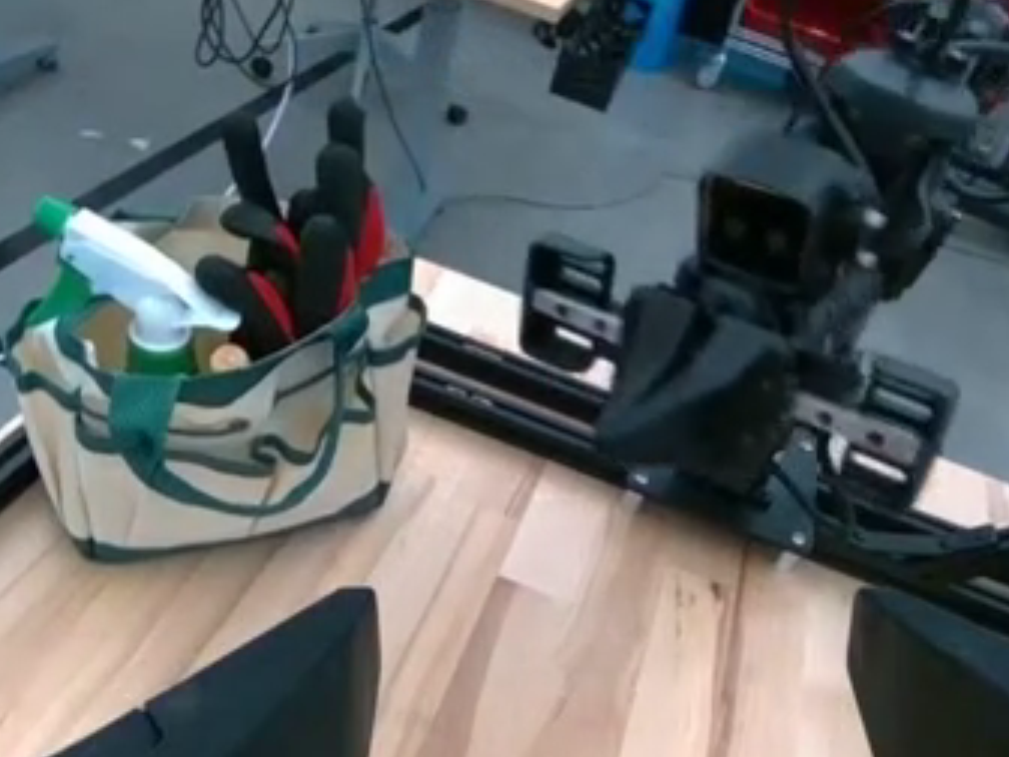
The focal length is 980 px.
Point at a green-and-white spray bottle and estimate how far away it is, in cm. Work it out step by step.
Position in the image: (130, 271)
Endpoints: (38, 214), (193, 351)
Size in the image = sqrt((193 - 38)**2 + (351 - 214)**2) = 207 px
Actual size ~ 8.5 cm
Depth = focal length * actual size / size in the image = 980 * 8.5 / 207 = 40.2 cm
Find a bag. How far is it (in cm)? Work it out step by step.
Position in the image: (217, 458)
Endpoints: (26, 423), (407, 395)
Size in the image = sqrt((407 - 26)**2 + (423 - 395)**2) = 382 px
Actual size ~ 18.0 cm
Depth = focal length * actual size / size in the image = 980 * 18.0 / 382 = 46.2 cm
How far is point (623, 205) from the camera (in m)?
3.074
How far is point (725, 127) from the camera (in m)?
3.875
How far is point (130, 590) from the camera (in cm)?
48.7
